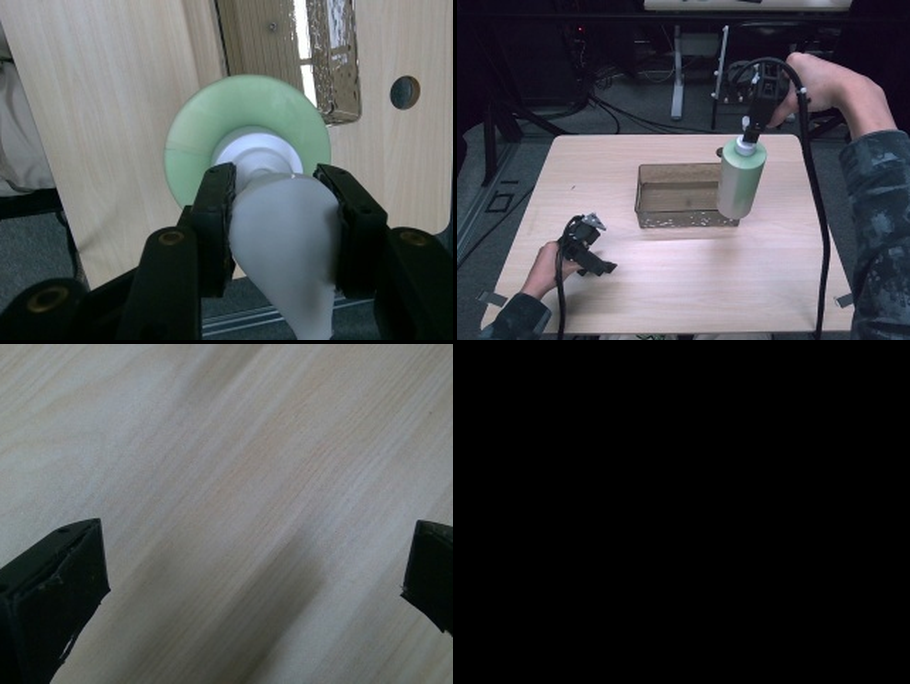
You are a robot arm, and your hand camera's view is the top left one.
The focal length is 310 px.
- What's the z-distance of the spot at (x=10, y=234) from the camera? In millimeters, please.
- The spot at (x=10, y=234) sits about 1083mm away.
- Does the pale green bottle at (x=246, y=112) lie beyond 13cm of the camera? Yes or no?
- yes
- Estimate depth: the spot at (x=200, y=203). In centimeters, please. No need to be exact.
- That's 8cm.
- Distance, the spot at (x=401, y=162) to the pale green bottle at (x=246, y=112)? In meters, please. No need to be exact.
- I get 0.41m.
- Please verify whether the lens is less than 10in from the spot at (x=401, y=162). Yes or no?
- no
